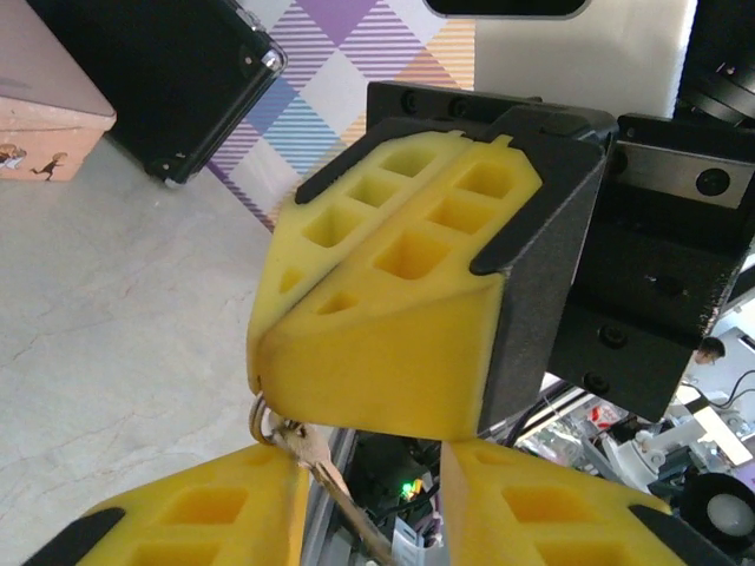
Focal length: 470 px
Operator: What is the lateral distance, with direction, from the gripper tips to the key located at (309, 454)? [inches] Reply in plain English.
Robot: The arm's lateral step to align the jaws with the key located at (309, 454) is 0.5 in left.
